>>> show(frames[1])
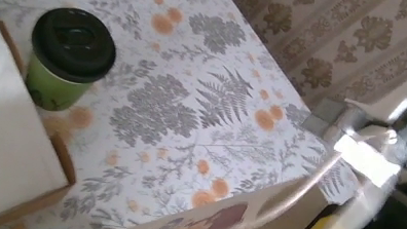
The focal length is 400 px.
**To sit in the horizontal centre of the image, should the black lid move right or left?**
Right

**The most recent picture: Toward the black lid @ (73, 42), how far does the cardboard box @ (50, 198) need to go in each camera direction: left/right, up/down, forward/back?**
Right 2.4 cm / up 15.9 cm / back 0.4 cm

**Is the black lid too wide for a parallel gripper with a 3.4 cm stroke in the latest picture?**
Yes

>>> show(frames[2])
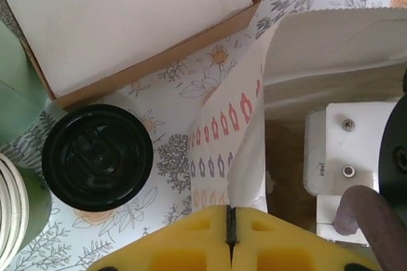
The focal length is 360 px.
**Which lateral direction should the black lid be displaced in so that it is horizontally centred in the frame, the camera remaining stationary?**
Right

